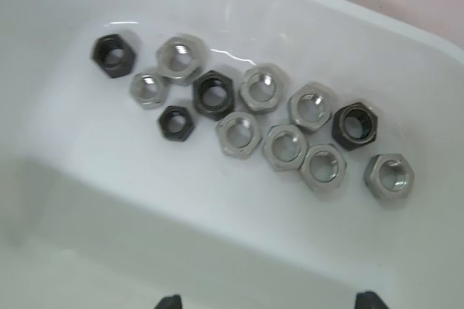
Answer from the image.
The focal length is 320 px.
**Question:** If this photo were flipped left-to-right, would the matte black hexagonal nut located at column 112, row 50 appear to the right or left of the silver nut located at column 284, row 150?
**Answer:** Right

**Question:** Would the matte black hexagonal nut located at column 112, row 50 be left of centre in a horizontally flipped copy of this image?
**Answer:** No

